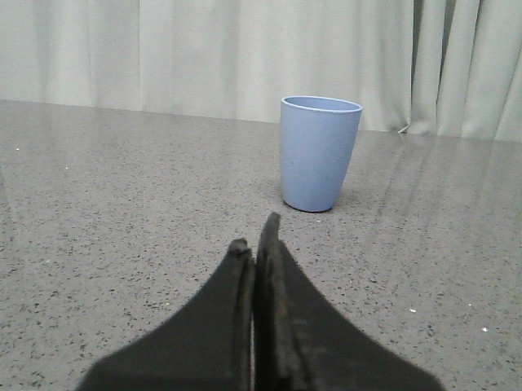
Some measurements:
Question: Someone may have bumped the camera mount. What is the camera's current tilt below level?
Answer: 22 degrees

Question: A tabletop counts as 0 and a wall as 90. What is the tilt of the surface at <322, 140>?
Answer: 83 degrees

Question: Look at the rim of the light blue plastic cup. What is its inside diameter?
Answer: 0.075 meters

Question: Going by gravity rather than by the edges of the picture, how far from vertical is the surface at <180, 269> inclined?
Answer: 90 degrees

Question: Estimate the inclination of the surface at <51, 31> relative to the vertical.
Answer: 2 degrees

